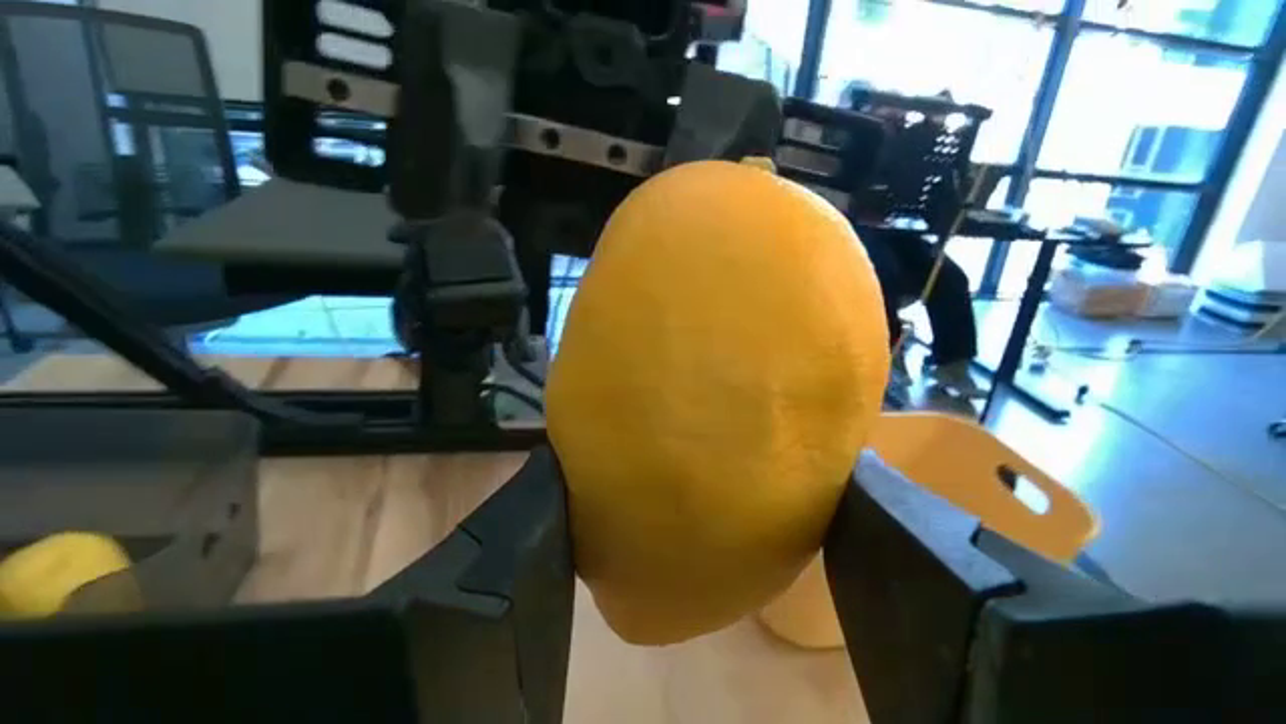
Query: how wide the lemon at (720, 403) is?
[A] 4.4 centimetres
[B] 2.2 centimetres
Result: [A] 4.4 centimetres
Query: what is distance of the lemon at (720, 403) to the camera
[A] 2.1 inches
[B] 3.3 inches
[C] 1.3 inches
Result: [B] 3.3 inches
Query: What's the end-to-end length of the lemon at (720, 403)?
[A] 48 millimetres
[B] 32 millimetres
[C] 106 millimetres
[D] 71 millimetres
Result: [D] 71 millimetres
